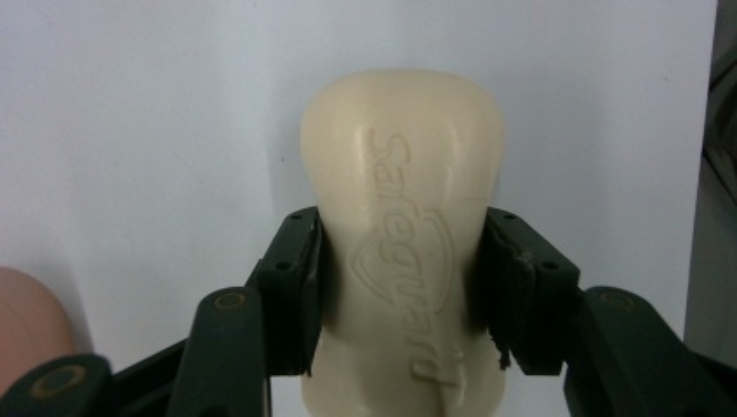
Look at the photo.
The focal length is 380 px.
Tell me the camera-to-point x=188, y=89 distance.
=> About 11.8 centimetres
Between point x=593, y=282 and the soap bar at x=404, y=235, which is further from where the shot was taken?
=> Point x=593, y=282
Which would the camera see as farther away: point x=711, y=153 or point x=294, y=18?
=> Point x=711, y=153
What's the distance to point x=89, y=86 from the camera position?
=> About 11.7 centimetres
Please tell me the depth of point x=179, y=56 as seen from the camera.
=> About 11.6 centimetres
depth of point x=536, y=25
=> About 11.7 centimetres
